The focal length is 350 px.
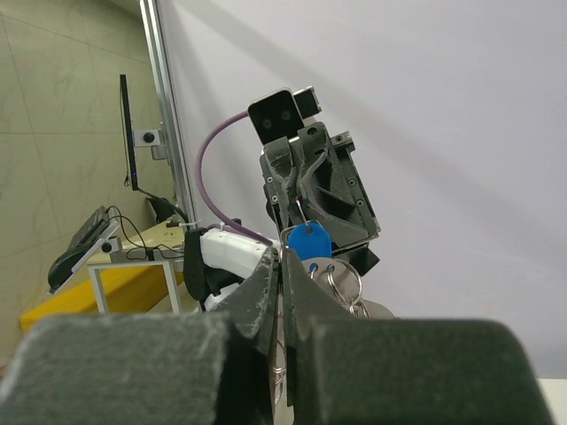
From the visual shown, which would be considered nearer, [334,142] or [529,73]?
[334,142]

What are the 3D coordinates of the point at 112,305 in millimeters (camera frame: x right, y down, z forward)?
(-1288, 682, 2565)

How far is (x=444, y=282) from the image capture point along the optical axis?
73.5 cm

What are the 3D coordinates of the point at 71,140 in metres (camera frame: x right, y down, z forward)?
(-1.820, -0.636, 2.912)

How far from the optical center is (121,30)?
139.34 inches

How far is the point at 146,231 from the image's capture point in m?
2.63

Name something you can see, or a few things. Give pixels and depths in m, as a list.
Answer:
- blue-capped key (309, 242): 0.168 m

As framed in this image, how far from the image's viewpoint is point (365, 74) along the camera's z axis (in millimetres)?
672

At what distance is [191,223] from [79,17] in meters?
3.27

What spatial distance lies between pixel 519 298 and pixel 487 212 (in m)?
0.20

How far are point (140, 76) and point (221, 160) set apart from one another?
364.5cm

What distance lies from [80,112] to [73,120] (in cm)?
12.4

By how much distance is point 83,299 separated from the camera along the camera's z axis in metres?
2.43

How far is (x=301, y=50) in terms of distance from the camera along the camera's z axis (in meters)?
0.69

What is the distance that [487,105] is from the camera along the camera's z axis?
641 millimetres

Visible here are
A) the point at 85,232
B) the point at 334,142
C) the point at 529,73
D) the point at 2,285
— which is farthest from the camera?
the point at 2,285

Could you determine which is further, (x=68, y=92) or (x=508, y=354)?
(x=68, y=92)

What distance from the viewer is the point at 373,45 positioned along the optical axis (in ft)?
2.15
